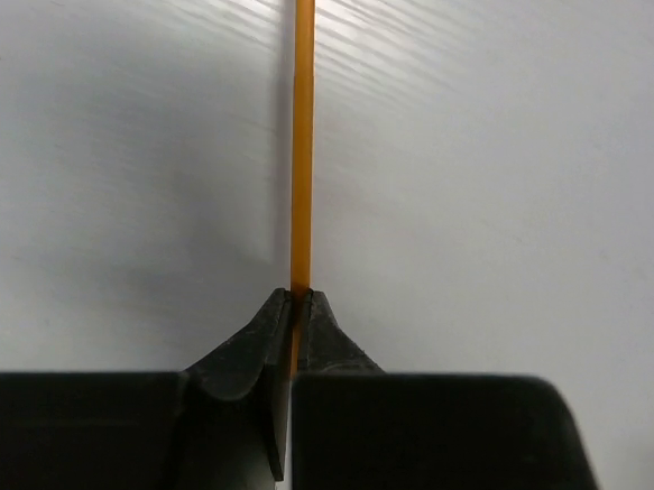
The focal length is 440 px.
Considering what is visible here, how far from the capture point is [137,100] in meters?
0.128

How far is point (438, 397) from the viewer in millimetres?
33

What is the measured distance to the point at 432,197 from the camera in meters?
0.160

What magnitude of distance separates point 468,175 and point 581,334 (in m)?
0.103

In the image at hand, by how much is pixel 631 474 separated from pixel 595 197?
185mm

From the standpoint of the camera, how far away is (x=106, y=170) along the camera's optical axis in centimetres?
13.4

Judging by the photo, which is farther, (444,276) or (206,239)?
(444,276)

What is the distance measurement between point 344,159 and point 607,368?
0.171 m

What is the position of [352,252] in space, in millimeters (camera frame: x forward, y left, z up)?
(162, -9, -3)

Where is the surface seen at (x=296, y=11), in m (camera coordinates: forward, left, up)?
(0.124, 0.009, 0.066)

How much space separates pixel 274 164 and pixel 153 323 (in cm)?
7.3

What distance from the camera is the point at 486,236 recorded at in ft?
0.559

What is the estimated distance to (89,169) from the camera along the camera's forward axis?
0.436 feet

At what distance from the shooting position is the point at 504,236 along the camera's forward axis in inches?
6.78

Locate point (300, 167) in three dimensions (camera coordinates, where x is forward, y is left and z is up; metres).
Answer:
(0.135, 0.008, 0.024)

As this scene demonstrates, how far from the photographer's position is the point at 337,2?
129mm

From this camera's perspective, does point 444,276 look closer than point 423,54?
No

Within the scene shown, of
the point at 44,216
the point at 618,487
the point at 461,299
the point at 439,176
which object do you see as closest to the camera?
the point at 44,216

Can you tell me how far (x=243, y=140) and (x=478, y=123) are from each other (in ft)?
0.261

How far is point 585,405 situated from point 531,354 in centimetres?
5.3

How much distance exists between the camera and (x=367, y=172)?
151 millimetres

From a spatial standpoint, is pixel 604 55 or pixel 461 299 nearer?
pixel 604 55

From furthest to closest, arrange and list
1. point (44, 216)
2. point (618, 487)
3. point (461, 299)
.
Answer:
1. point (618, 487)
2. point (461, 299)
3. point (44, 216)
